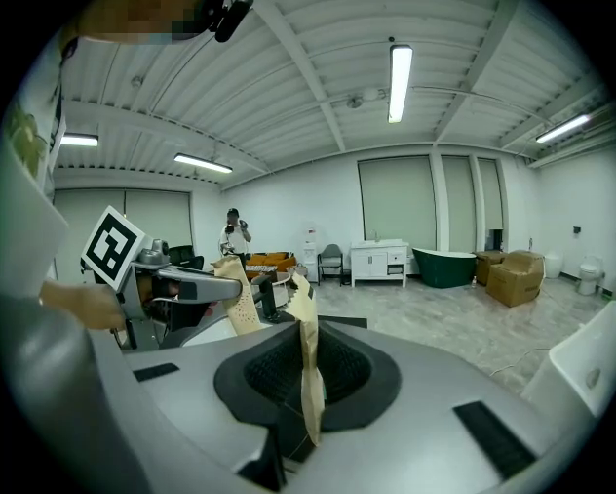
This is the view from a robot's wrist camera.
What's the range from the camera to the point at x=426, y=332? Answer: 1270 millimeters.
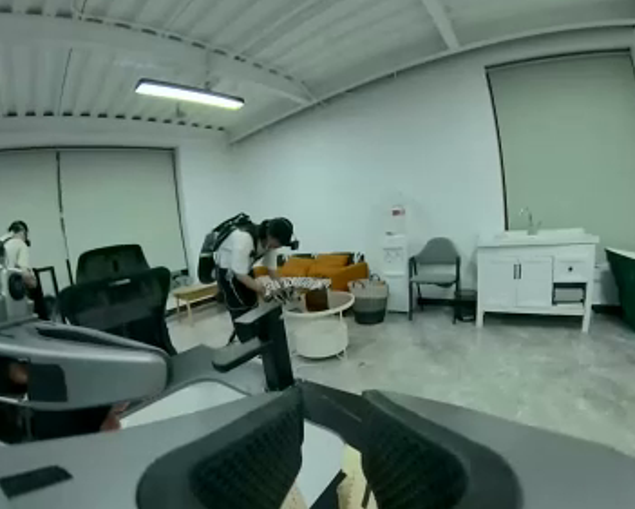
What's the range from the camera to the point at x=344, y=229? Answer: 3856 millimeters.
